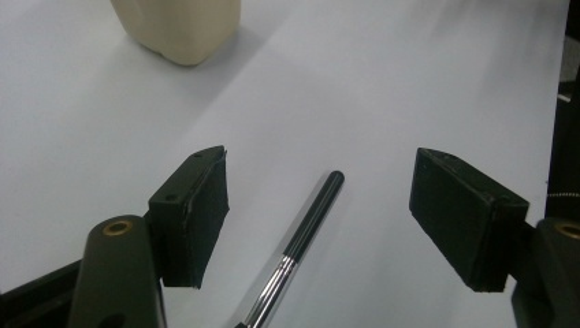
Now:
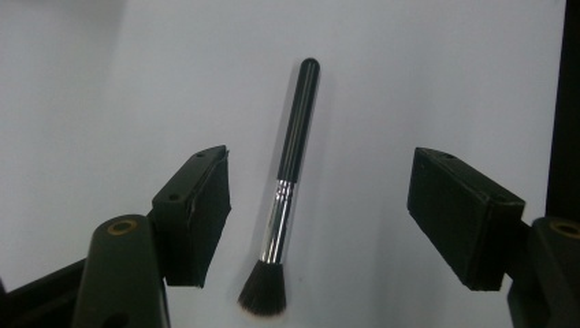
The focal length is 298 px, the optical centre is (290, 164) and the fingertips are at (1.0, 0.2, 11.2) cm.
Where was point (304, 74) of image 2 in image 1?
[330, 182]
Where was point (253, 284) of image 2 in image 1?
out of view
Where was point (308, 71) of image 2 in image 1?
[334, 180]
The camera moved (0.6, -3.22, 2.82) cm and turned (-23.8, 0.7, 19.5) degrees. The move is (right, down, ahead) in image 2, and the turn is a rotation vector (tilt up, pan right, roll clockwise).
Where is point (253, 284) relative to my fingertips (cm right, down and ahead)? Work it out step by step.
Same point in image 1: out of view, so can't triangulate
Depth by eye ~ 16.7 cm
Right of the camera = (x - centre x) * depth / focal length = (253 - 290) * 16.7 / 298 = -2.1 cm
Down from the camera = (y - centre y) * depth / focal length = (284 - 164) * 16.7 / 298 = 6.7 cm
Offset = (right, down, depth) - fingertips = (-2.1, 6.7, 16.7) - (1.0, 0.2, 11.2) = (-3.1, 6.5, 5.5) cm
Between the fingers? no
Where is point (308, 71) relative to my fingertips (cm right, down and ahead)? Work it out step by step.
Same point in image 1: (334, 180)
Lens distortion: small
With the camera's turn undone = (334, 180) rotated by (23.8, -0.7, -19.5) degrees = (314, 37)
Parallax in y = 37 - 71 = -34 px
Pixels from centre = 37 - 164 = -127 px
Depth = (focal length * move down - pixels from centre * move ahead) / parallax = (298 * (-3.22) - (-127) * 2.82) / (-34) = (-959.56 - (-358.14)) / (-34) = -601.42 / (-34) = 17.7 cm
Right of the camera = (x - centre x) * depth / focal length = (308 - 290) * 17.7 / 298 = 1.1 cm
Down from the camera = (y - centre y) * depth / focal length = (71 - 164) * 17.7 / 298 = -5.5 cm
Offset = (right, down, depth) - fingertips = (1.1, -5.5, 17.7) - (1.0, 0.2, 11.2) = (0.1, -5.7, 6.5) cm
Between the fingers? no
